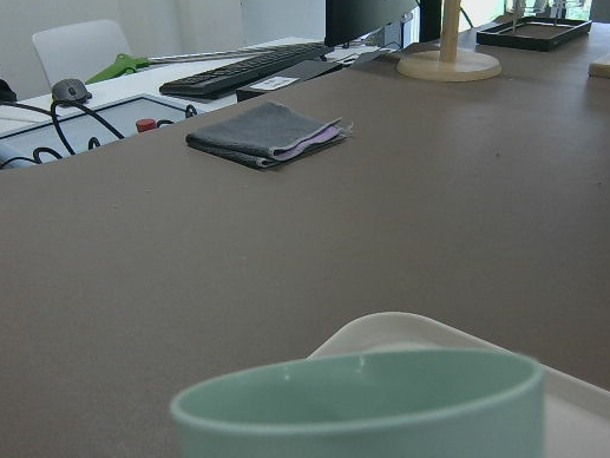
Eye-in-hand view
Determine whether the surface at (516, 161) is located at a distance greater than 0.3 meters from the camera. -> Yes
